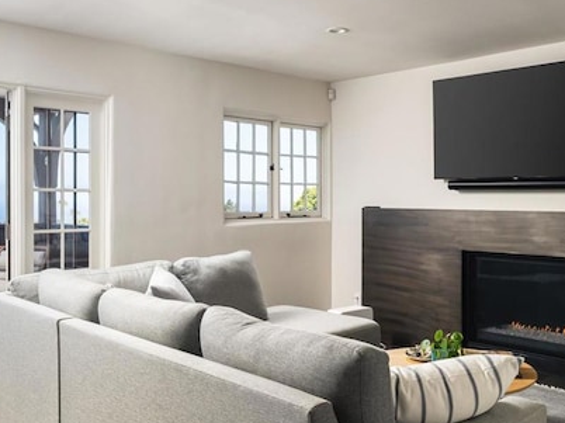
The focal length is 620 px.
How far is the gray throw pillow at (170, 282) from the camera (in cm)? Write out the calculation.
Opposite edges: (146, 288), (195, 301)
Actual size ≈ 27.2 cm
Apparent size = √((195 - 146)² + (301 - 288)²) = 51 px
Depth = focal length × actual size / apparent size = 620 × 27.2 / 51 = 330.7 cm
